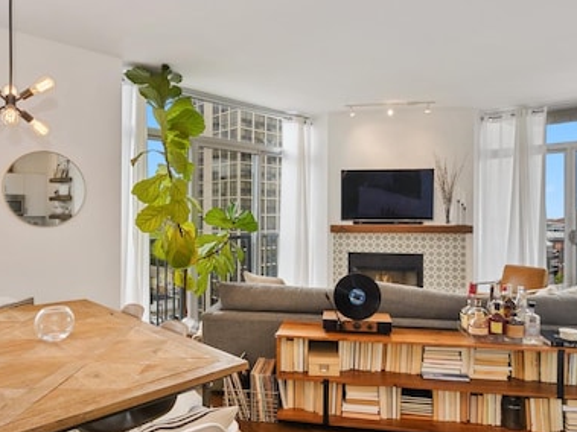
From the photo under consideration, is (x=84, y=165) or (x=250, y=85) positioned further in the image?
(x=250, y=85)

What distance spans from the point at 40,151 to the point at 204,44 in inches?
58.2

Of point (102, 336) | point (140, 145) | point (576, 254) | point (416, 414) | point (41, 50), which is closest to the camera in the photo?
point (102, 336)

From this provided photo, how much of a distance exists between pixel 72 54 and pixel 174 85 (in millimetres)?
880

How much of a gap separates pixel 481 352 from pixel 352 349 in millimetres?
731

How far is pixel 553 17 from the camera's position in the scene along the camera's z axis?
303 cm

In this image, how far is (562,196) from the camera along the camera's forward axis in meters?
5.40

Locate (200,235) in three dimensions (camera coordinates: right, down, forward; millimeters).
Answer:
(-951, 201, 4858)

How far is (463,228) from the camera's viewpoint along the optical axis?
5523mm

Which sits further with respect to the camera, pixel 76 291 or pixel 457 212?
pixel 457 212

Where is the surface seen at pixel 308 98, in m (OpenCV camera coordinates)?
(0.22, -1.35, 5.20)

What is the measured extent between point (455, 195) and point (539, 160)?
986 mm

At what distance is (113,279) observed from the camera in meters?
3.77

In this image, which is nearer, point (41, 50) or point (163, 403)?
point (163, 403)

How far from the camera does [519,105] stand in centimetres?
546

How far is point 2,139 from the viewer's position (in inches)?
125

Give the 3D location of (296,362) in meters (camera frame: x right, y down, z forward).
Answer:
(0.04, 0.87, 2.71)

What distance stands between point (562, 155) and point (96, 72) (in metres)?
5.11

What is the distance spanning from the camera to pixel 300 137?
606cm

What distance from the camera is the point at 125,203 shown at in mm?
4052

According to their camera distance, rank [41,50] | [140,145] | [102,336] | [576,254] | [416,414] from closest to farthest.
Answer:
[102,336] < [416,414] < [41,50] < [140,145] < [576,254]

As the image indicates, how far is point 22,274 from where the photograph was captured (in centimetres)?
324

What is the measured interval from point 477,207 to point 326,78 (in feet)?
8.73
